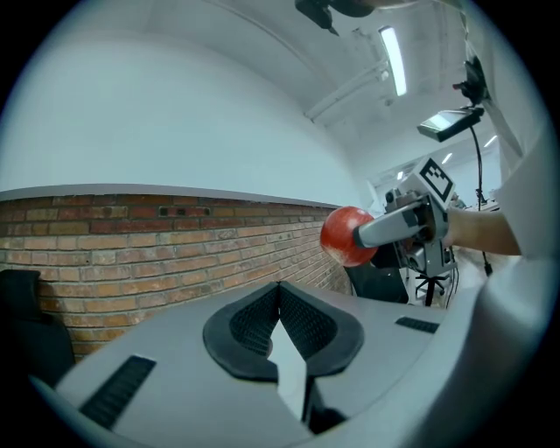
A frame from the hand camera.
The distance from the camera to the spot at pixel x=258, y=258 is 0.731 meters.
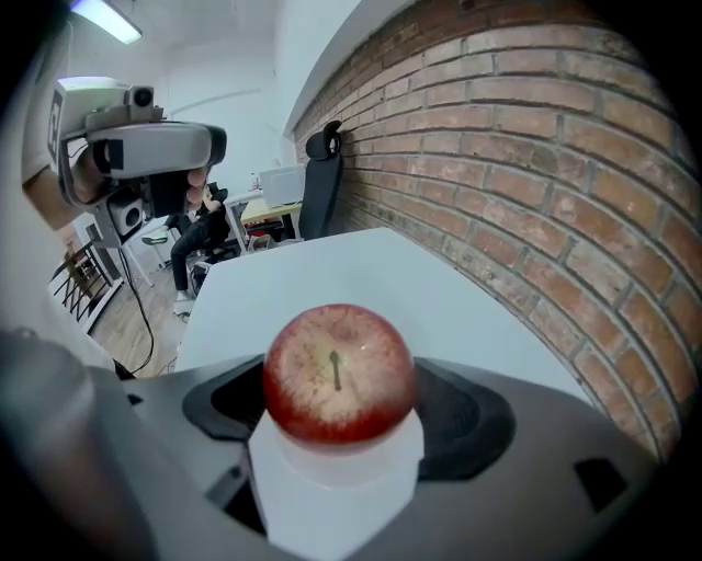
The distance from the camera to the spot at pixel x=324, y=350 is 0.068 meters.
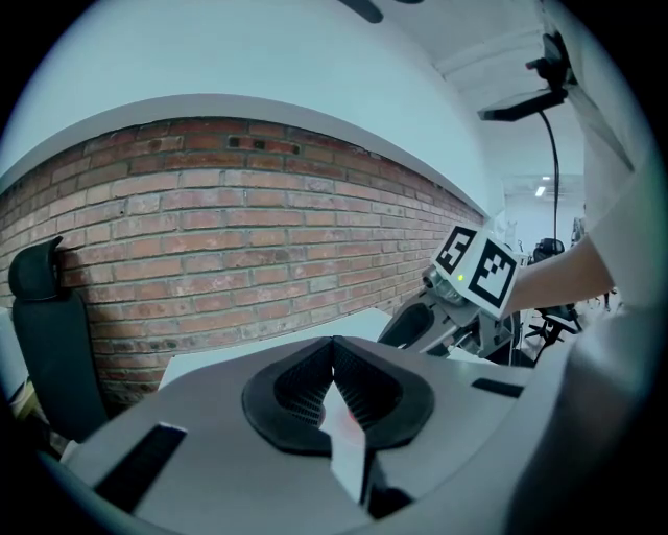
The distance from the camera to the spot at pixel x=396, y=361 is 0.074 meters.
